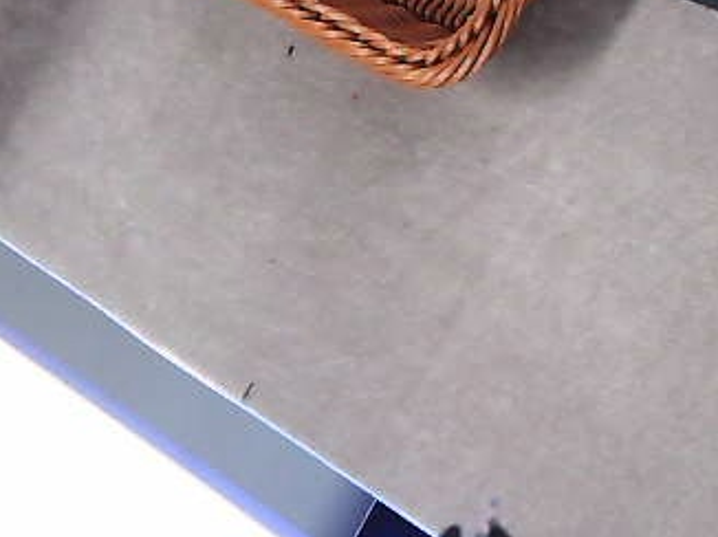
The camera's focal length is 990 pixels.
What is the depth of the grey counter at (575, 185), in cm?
39.6
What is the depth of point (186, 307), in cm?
46.1
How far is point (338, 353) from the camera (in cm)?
42.9
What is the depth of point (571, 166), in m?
0.398
